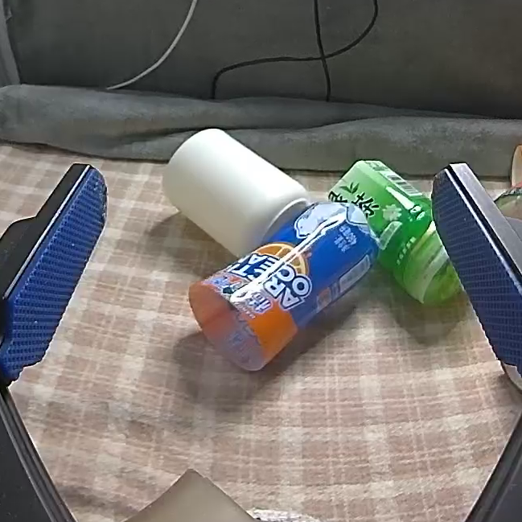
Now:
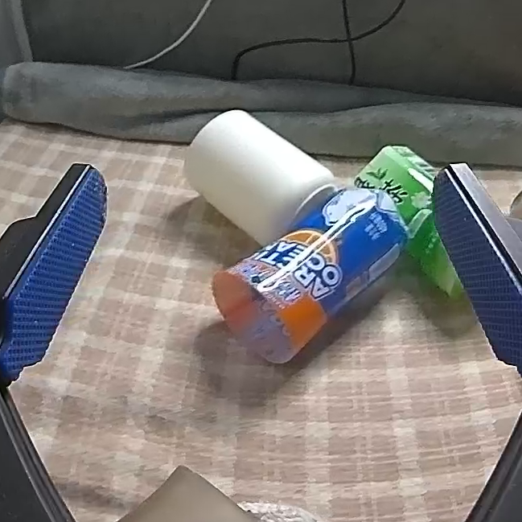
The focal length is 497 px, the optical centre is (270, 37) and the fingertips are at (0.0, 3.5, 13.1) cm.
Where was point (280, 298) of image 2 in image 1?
[250, 308]
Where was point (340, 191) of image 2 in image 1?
[312, 205]
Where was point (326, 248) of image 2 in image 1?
[296, 261]
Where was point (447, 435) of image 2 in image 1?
[419, 440]
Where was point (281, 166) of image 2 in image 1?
[254, 182]
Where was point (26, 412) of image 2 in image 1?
[21, 414]
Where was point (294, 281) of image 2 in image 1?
[264, 292]
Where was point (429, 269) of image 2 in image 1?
[400, 278]
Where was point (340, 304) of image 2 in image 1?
[311, 314]
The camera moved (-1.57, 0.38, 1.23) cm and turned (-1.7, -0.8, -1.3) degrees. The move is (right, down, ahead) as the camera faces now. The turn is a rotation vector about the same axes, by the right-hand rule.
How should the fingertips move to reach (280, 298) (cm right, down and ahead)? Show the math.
Match in image 1: (250, 308)
Lens distortion: too large to triangulate
Estimated depth: about 22.7 cm
Right of the camera: about 0.5 cm
Down from the camera: about 13.2 cm
From the fingertips = (right, down, depth) - fingertips = (0.5, 13.2, 22.7) - (0.0, 3.5, 13.1) = (0.5, 9.7, 9.6) cm
Would the fingertips close on that exact spot? no
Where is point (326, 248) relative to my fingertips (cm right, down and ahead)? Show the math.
Match in image 1: (296, 261)
Lens distortion: too large to triangulate
Estimated depth: about 26.2 cm
Right of the camera: about 3.2 cm
Down from the camera: about 12.0 cm
From the fingertips = (right, down, depth) - fingertips = (3.2, 12.0, 26.2) - (0.0, 3.5, 13.1) = (3.2, 8.5, 13.1) cm
Would the fingertips close on that exact spot? no
